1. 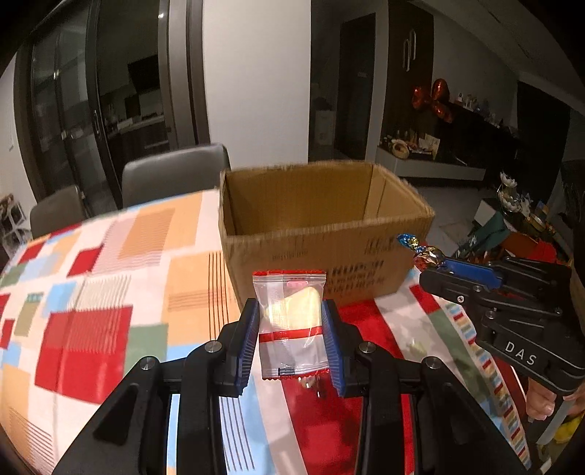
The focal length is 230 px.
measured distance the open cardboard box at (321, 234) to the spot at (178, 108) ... 1.45 metres
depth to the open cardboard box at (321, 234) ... 0.19 metres
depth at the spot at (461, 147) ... 2.16 metres
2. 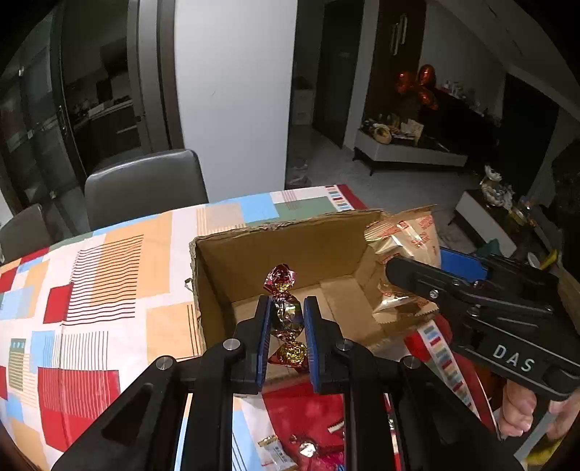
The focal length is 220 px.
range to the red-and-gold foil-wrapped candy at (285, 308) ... 0.12 metres
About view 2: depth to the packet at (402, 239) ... 0.13 metres
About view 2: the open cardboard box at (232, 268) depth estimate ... 0.26 metres
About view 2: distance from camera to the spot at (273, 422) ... 0.22 metres
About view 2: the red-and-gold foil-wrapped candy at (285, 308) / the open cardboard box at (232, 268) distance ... 0.15 metres
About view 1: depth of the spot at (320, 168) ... 0.31 metres
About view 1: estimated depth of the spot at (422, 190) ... 2.24 metres
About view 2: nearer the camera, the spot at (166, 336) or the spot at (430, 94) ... the spot at (166, 336)
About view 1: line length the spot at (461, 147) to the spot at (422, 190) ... 1.05 metres
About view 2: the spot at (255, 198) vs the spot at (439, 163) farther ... the spot at (439, 163)
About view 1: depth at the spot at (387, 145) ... 2.07 metres
